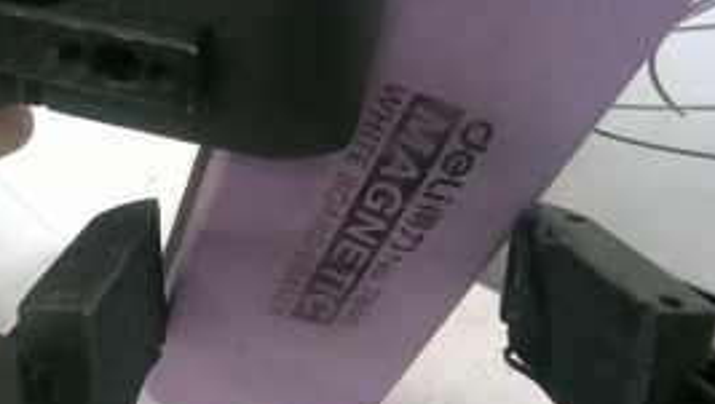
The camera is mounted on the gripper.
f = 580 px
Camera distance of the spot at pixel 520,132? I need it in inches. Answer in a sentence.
Seen from the camera, the spot at pixel 520,132 lies at a depth of 3.4 inches.
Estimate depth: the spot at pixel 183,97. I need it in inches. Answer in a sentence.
The spot at pixel 183,97 appears at a camera distance of 3.1 inches.
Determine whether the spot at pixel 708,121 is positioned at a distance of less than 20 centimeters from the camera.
Yep.
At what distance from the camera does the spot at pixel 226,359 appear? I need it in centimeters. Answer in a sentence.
The range from the camera to the spot at pixel 226,359 is 11.0 centimeters.
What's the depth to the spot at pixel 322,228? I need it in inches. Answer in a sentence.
Looking through the camera, the spot at pixel 322,228 is about 4.4 inches away.
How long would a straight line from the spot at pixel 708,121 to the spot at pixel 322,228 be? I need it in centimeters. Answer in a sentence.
From the spot at pixel 708,121 to the spot at pixel 322,228 it is 9.8 centimeters.
